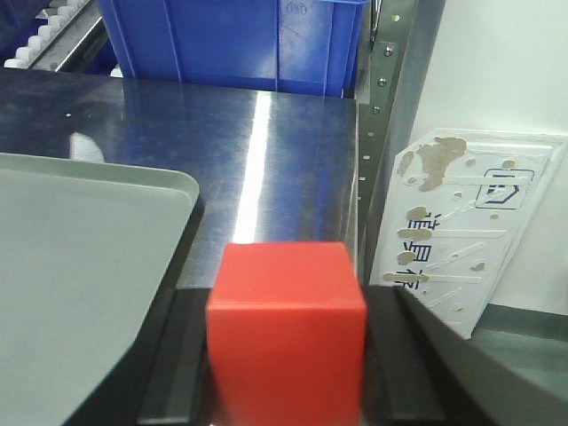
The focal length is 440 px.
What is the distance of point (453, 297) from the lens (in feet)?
3.48

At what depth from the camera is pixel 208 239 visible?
37.6cm

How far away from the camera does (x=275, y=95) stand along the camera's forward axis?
1.884 feet

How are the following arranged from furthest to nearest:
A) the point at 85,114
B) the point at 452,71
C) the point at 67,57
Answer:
the point at 452,71 > the point at 67,57 > the point at 85,114

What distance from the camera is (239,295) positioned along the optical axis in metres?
0.09

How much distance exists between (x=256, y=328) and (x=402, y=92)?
81.2 cm

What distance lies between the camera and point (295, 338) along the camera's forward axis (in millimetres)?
88

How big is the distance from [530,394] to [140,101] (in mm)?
556

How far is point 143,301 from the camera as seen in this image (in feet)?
1.06

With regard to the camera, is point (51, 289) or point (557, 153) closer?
point (51, 289)

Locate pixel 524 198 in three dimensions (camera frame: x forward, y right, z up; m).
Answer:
(0.878, 0.477, -0.002)

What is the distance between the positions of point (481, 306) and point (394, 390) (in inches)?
44.29

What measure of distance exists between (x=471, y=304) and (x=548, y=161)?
412mm

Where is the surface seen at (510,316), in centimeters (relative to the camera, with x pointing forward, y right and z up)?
(112.5, 57.8, -30.3)

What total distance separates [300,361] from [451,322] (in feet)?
3.81

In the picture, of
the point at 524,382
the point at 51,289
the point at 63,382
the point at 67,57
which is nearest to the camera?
the point at 524,382

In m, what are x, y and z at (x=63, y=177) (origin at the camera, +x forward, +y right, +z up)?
(0.425, -0.211, 0.019)

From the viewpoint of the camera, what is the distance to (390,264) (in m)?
1.01

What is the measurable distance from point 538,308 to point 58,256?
3.679ft

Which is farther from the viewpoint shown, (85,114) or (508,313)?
(508,313)

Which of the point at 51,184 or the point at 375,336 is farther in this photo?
the point at 51,184

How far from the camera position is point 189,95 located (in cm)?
57.0

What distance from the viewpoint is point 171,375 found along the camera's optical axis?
0.08 metres
